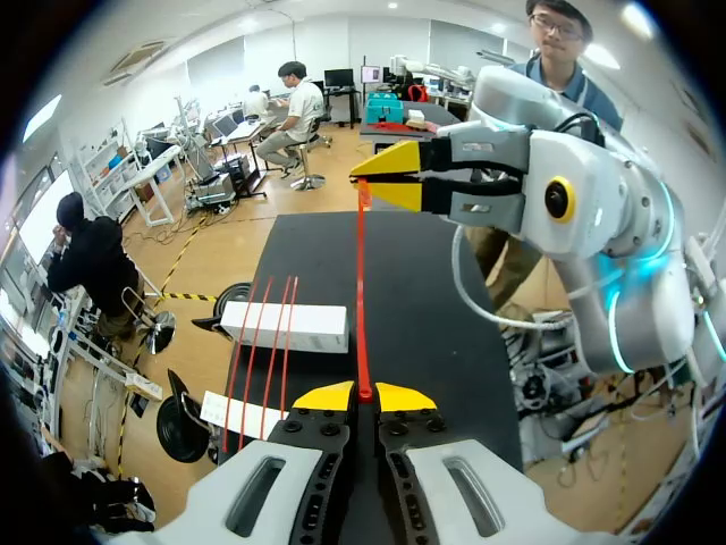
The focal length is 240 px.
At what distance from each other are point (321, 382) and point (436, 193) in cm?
46.9

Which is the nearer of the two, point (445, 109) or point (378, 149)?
point (378, 149)

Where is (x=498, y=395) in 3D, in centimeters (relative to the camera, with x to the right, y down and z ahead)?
(30.6, 27.1, 45.9)

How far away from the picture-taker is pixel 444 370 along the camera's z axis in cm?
50.6

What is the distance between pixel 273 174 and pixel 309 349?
2903 millimetres

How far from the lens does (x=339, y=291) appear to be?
2.119 ft

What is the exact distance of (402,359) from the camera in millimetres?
526

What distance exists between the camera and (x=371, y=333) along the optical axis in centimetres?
56.8

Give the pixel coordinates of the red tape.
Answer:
(362,284)

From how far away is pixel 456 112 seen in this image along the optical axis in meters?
3.49

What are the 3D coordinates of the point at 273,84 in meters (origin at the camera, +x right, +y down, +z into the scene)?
(-1.921, -3.993, 3.388)

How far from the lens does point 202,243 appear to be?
1.95 metres

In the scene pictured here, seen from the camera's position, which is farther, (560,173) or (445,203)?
(445,203)

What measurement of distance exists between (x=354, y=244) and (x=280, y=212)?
175.3cm

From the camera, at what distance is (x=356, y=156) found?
9.818ft

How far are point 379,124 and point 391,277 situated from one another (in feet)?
4.77

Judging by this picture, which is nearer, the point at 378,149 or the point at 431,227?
the point at 431,227

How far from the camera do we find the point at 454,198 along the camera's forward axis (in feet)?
0.49
